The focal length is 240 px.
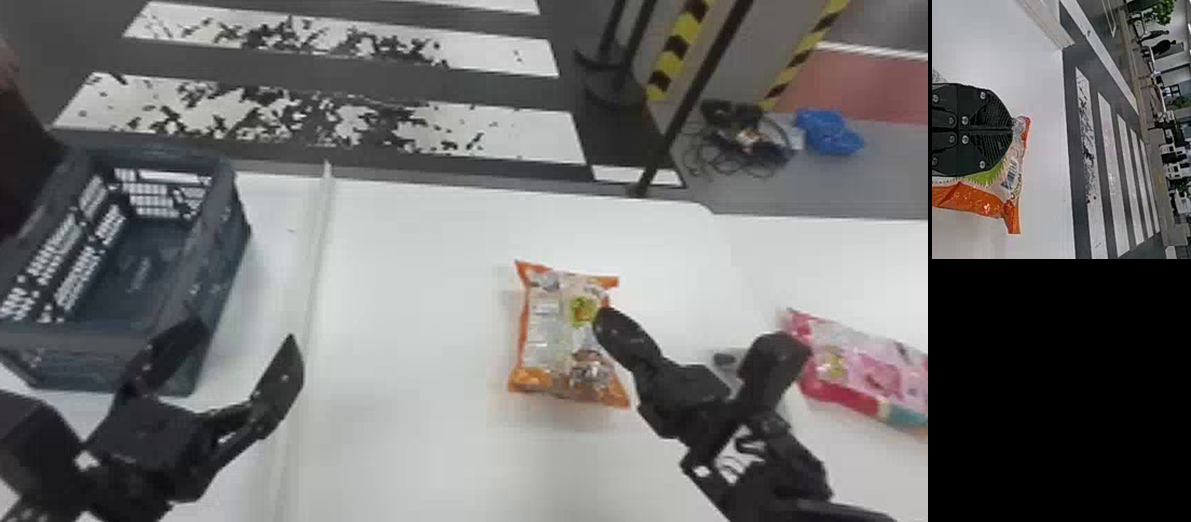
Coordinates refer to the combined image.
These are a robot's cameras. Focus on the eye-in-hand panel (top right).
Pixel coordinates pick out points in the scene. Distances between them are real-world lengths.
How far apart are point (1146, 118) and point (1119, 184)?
3981 mm

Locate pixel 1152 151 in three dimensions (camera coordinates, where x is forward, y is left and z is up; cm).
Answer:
(668.7, -269.3, -65.4)

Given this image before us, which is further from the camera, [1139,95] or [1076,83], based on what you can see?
[1139,95]

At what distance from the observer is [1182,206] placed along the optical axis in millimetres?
7812

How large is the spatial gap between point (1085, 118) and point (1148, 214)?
3.057m

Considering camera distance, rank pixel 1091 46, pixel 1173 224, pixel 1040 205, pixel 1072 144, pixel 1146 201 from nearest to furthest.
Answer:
pixel 1040 205 < pixel 1072 144 < pixel 1091 46 < pixel 1146 201 < pixel 1173 224

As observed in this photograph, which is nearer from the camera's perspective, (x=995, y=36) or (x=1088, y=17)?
(x=995, y=36)

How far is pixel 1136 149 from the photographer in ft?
16.962

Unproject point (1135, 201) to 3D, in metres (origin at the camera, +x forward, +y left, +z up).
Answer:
(4.061, -1.318, -1.279)

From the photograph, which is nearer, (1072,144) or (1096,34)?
(1072,144)

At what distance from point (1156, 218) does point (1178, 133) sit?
16.126 ft

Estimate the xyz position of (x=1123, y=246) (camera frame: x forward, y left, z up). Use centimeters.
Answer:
(297.5, -80.8, -152.4)

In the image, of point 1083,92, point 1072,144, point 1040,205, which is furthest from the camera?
point 1083,92

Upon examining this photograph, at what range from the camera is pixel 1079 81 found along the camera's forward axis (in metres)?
2.936

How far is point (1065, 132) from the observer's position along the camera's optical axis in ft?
1.952

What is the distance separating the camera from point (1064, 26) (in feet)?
9.575

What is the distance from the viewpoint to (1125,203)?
3.499m

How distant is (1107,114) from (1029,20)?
326.9 cm

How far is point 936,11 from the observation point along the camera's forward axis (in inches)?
13.57

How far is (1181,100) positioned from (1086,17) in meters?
12.159

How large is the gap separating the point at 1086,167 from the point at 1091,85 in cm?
130.5

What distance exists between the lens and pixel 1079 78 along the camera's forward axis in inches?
116.68

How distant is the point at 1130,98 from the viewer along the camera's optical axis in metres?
5.873
